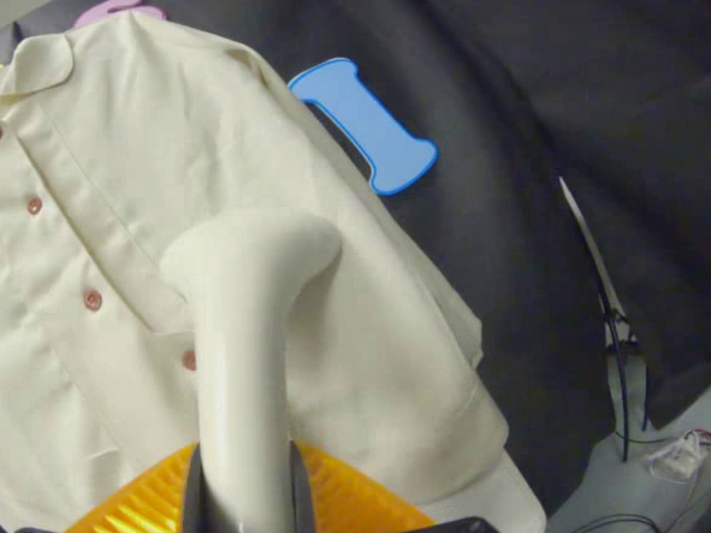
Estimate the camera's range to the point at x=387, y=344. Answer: Roughly 239 millimeters.
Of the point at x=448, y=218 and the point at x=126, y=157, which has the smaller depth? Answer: The point at x=126, y=157.
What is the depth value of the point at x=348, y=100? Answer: Roughly 652 millimeters.
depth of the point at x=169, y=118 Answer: Roughly 252 millimeters.
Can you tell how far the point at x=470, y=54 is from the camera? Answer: Roughly 700 millimeters.
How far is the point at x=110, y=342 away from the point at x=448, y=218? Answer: Roughly 557 millimeters.
